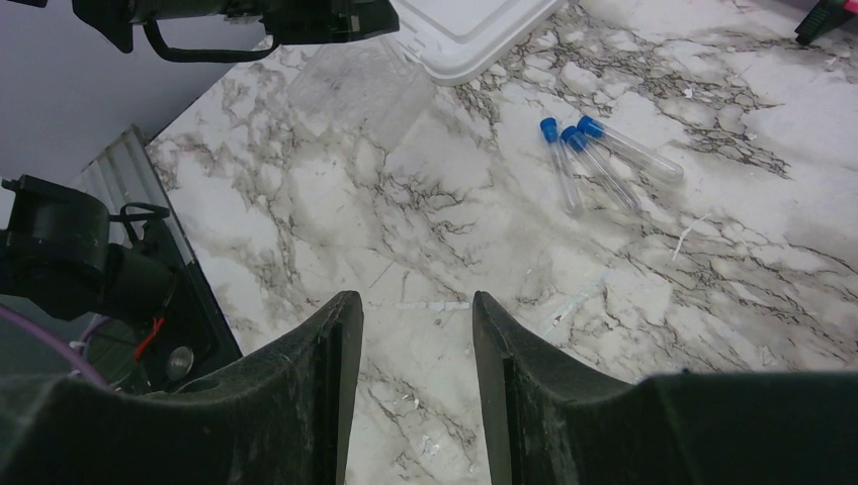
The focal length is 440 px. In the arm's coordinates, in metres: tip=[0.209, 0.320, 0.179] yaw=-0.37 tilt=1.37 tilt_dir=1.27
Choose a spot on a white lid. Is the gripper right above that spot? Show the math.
White lid: pixel (456, 34)
Spot straight below the gripper: (510, 384)
Gap right in the picture ~ -0.017 m
Gap up in the picture ~ 0.314 m
Picture right, in the arm's axes = (cos(yaw), sin(yaw)) = (cos(-0.37), sin(-0.37)) = (0.932, -0.362)
Picture up, in the arm's axes = (-sin(yaw), cos(yaw)) = (0.362, 0.932)
Move = gap right * picture right + gap up * picture up = -0.017 * (0.932, -0.362) + 0.314 * (0.362, 0.932) = (0.098, 0.299) m
Goal = tip + move = (0.209, 0.320) + (0.098, 0.299) = (0.307, 0.619) m
Length of the move = sqrt(0.098**2 + 0.299**2) = 0.315 m
Lined up (within 0.02 m)? 0.315 >= 0.02, so no
